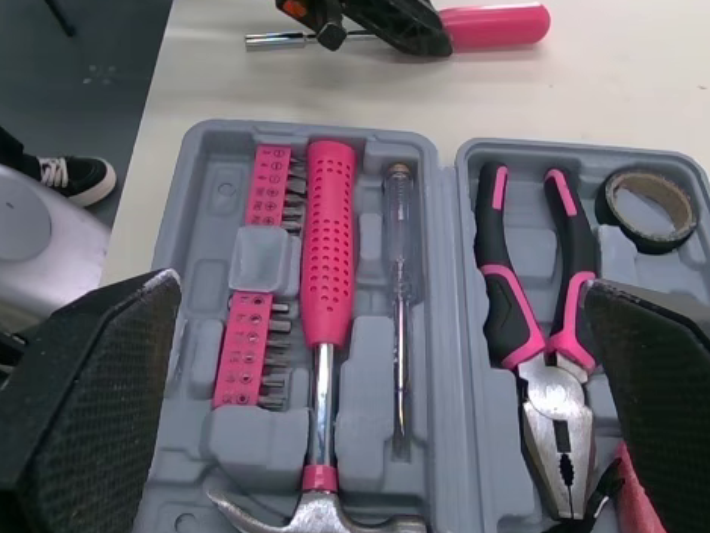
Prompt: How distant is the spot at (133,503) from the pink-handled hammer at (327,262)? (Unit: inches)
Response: 6.5 in

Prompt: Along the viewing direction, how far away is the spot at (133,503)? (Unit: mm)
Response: 79 mm

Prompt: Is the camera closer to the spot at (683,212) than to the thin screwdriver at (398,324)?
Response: no

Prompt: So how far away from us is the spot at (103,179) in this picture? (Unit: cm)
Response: 111.7 cm

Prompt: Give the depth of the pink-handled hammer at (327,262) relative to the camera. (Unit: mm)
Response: 241 mm

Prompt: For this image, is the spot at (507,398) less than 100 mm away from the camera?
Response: no

